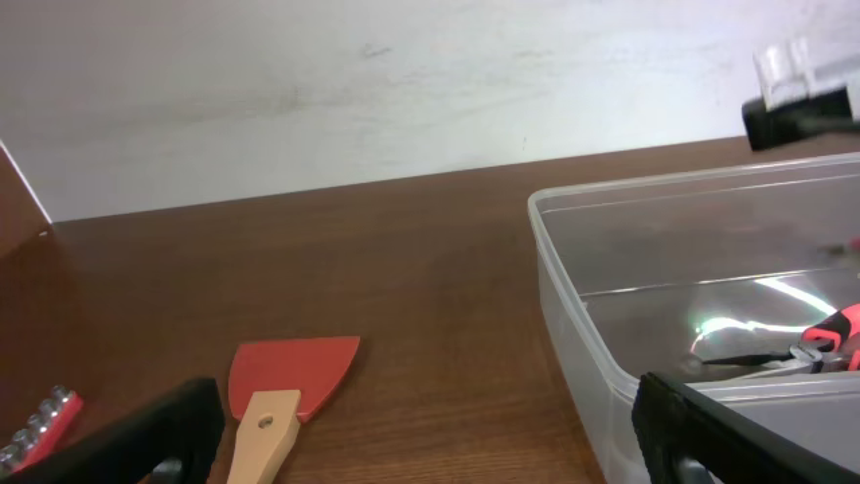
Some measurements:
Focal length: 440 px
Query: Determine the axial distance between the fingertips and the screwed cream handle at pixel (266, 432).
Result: Along where the gripper points, the separation between its tips and the screwed cream handle at pixel (266, 432) is 4.7 inches.
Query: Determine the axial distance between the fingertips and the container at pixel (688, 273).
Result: Along where the gripper points, the separation between its tips and the container at pixel (688, 273) is 9.5 inches.
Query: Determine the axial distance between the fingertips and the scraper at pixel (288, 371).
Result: Along where the gripper points, the separation between its tips and the scraper at pixel (288, 371) is 6.7 inches.
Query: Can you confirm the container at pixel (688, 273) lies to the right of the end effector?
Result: yes
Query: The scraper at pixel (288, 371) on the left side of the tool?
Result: yes
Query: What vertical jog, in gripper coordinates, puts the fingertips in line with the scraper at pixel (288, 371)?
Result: The up/down move of the end effector in its own frame that lines it up with the scraper at pixel (288, 371) is 5.8 inches down.
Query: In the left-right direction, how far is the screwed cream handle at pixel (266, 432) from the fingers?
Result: The sideways correction needed to align the end effector with the screwed cream handle at pixel (266, 432) is 4.0 inches to the left.
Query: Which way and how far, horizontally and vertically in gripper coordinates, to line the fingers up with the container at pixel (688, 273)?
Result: The sideways and vertical offset from the gripper's axis to the container at pixel (688, 273) is 8.4 inches to the right and 4.2 inches down.
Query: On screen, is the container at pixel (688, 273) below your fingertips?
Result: No.
